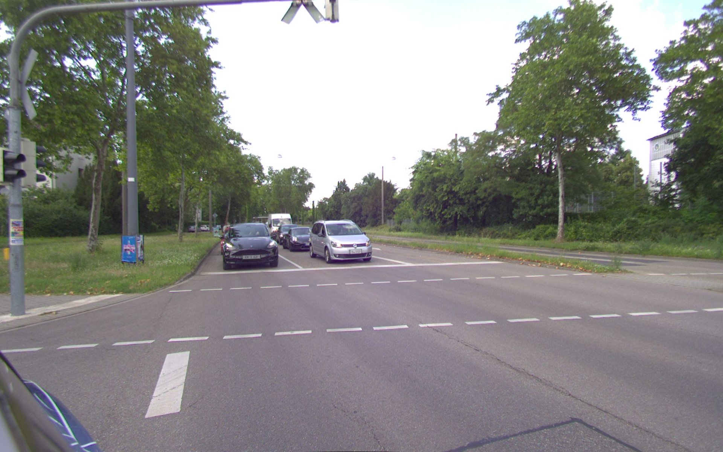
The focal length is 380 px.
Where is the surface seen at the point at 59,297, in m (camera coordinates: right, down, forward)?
(-6.78, 1.61, 8.59)

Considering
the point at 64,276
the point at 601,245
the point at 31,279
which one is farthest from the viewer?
the point at 601,245

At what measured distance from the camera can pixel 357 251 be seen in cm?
1376

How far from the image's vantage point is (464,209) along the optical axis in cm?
3427

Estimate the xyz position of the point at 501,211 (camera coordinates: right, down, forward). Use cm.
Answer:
(1332, -114, 3441)

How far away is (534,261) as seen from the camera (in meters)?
12.5

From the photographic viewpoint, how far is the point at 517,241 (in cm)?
2634

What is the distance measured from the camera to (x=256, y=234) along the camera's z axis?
47.6 ft

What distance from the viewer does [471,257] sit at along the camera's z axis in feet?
50.9

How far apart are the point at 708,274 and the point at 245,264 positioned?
13667 mm

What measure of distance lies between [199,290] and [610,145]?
109 feet

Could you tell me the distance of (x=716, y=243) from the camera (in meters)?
17.7

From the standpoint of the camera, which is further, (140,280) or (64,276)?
(64,276)

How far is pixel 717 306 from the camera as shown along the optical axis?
6.32 m

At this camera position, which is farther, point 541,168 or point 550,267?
point 541,168

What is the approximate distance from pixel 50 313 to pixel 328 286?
5.46 meters

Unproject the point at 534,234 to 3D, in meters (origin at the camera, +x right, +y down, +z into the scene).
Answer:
(13.47, 0.69, 28.28)

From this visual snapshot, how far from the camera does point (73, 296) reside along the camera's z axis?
8713 millimetres

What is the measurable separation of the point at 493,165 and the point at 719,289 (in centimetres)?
2185

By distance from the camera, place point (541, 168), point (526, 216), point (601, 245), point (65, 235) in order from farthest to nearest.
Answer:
point (65, 235), point (541, 168), point (526, 216), point (601, 245)

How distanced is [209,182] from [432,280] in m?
34.8

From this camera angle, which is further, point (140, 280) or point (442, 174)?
point (442, 174)

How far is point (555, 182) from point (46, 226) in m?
46.1
